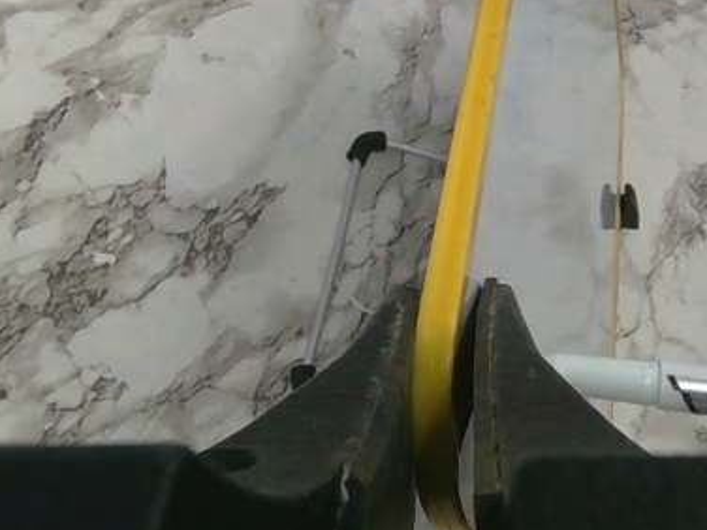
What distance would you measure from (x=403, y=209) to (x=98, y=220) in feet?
0.49

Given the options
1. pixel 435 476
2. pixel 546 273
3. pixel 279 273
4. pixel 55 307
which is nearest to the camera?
pixel 435 476

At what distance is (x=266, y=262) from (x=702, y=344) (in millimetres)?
256

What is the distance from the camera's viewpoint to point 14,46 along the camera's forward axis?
407 mm

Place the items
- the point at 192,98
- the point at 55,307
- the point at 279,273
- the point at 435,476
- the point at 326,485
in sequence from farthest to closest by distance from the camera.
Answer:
the point at 192,98 > the point at 279,273 > the point at 55,307 > the point at 435,476 > the point at 326,485

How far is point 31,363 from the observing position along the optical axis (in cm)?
34.8

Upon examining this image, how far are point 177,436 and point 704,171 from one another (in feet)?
1.24

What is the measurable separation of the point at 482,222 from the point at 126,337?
9.89 inches

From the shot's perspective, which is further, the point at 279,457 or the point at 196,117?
the point at 196,117

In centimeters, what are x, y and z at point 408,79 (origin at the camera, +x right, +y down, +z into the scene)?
(3.4, -10.9, 47.6)

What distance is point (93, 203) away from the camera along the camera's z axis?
0.39 meters

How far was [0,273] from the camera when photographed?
36.0cm

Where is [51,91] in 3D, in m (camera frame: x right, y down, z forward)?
(-0.139, -0.082, 0.403)

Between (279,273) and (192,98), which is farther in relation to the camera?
(192,98)

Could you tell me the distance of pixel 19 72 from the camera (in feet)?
1.32

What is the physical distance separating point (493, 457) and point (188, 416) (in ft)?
0.95

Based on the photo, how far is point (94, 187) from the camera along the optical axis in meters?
0.39

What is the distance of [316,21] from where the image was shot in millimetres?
473

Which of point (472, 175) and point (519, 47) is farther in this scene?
point (519, 47)

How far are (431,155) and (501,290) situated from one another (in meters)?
0.32

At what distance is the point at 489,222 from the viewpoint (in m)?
0.15

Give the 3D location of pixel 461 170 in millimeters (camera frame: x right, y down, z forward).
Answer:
(19, -16, 139)

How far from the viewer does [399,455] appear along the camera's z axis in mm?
106
